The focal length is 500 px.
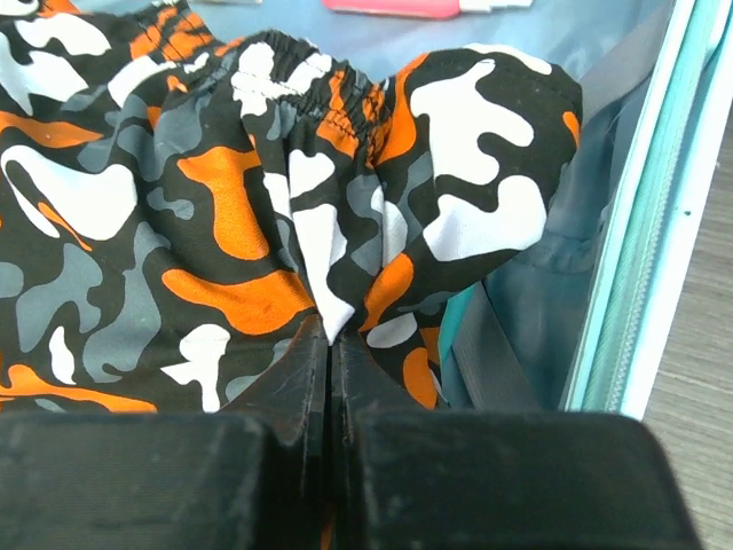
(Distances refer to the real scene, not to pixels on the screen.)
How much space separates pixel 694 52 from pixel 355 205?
100 millimetres

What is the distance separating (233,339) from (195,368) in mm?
16

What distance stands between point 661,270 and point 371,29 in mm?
228

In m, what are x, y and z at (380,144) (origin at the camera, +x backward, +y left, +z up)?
(-0.153, -0.004, 0.040)

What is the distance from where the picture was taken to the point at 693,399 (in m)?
0.228

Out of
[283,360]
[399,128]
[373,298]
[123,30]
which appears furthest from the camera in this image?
[123,30]

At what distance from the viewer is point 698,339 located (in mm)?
231

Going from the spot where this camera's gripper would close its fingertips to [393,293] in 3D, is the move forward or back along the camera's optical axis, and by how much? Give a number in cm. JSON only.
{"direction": "back", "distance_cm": 1.9}

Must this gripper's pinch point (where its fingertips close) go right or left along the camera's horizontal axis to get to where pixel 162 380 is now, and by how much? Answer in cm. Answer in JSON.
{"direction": "left", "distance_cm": 5.3}

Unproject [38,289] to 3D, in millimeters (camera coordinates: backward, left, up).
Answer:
(-163, 112, -5)

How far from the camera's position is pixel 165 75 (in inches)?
7.29

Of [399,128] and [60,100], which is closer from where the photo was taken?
[399,128]

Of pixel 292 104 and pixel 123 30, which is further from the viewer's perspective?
pixel 123 30

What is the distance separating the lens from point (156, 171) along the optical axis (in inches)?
6.21

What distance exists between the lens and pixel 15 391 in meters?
0.167

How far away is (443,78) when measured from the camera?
0.152m

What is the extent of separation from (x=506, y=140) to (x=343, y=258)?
0.056 m

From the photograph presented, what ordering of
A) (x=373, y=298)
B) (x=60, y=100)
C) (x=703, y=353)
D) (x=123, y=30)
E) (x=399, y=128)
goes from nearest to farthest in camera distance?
(x=373, y=298) → (x=399, y=128) → (x=60, y=100) → (x=123, y=30) → (x=703, y=353)

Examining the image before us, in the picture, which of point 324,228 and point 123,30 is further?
point 123,30

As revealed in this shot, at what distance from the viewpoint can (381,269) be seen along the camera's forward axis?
0.439 ft

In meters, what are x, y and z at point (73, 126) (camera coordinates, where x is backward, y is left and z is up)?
(-0.175, 0.107, 0.054)

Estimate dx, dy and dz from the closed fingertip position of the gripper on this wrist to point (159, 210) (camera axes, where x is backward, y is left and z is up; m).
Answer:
(-0.005, 0.055, 0.038)

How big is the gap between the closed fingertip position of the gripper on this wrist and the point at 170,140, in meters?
0.082

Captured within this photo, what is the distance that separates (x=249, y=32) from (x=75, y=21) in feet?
0.459

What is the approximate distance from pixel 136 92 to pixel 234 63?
4.1 cm

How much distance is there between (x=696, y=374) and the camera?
0.229 m

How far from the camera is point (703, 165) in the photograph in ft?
0.510
